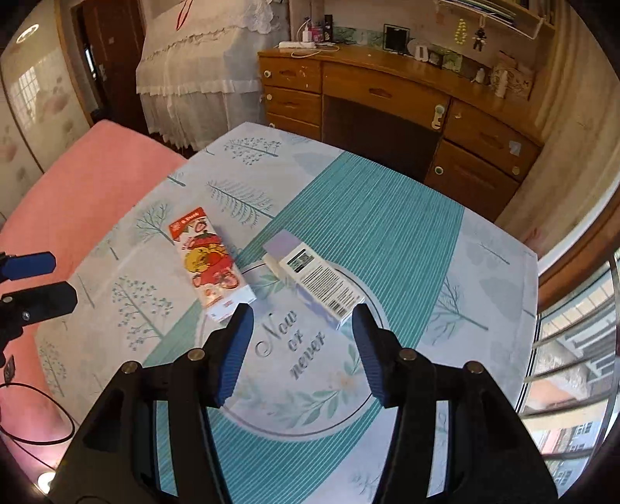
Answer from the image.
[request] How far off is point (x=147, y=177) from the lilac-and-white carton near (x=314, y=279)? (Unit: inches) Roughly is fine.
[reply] 27 inches
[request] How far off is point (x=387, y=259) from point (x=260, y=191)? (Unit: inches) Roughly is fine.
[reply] 8 inches
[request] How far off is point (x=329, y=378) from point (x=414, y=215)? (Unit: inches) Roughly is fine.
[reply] 10 inches
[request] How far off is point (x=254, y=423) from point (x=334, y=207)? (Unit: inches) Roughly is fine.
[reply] 11 inches
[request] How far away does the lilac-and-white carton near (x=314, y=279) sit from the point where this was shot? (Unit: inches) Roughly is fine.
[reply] 9 inches
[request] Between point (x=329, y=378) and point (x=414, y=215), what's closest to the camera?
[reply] point (x=329, y=378)
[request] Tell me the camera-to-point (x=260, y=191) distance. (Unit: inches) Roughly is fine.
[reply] 14 inches
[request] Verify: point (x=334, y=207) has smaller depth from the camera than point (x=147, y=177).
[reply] yes
